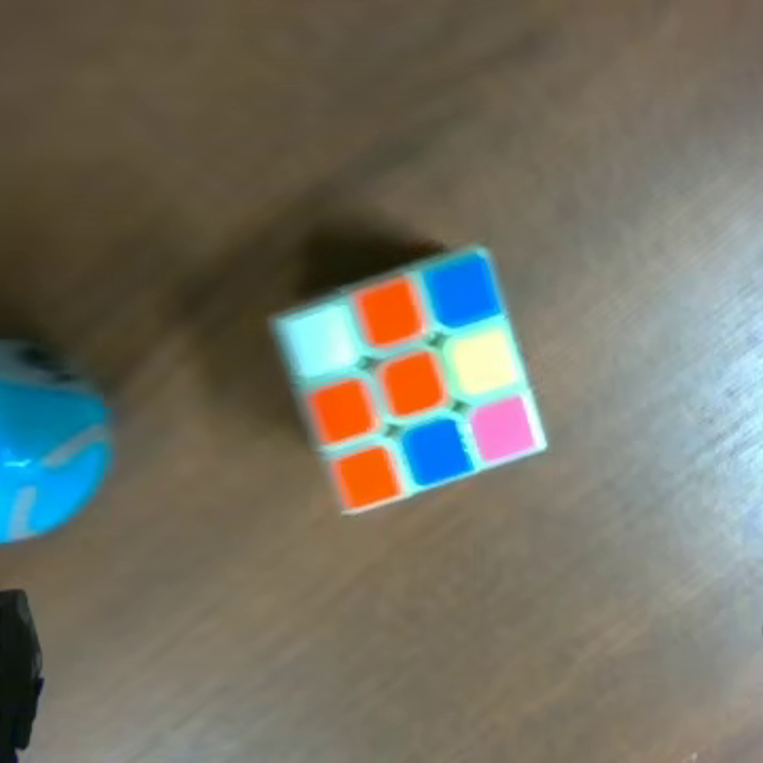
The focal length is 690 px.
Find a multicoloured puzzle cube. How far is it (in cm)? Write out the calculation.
Position in the image: (410, 382)
Edge pixels: (303, 416), (516, 345)
Size in pixels = sqrt((516 - 303)^2 + (416 - 345)^2) = 225 px
True size: about 5.7 cm
Depth = focal length * true size / size in pixels = 690 * 5.7 / 225 = 17.5 cm
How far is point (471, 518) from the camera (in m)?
0.243
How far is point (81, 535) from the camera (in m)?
0.241
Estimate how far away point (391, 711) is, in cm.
25.5
